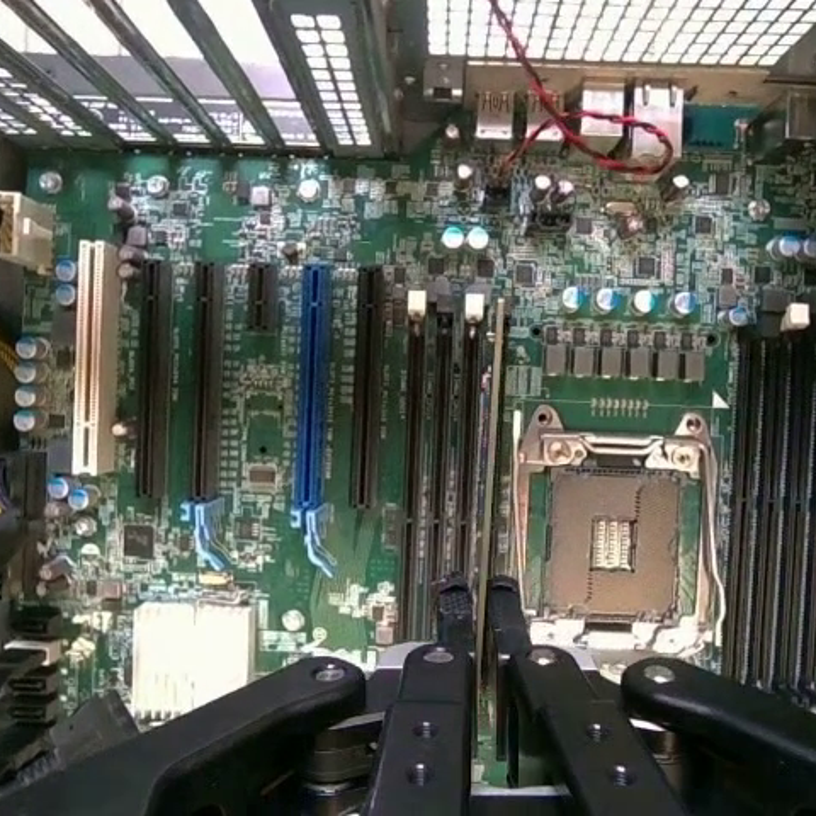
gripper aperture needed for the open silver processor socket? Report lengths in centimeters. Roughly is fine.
8 cm

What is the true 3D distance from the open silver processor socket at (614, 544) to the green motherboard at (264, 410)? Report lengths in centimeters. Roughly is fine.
14 cm

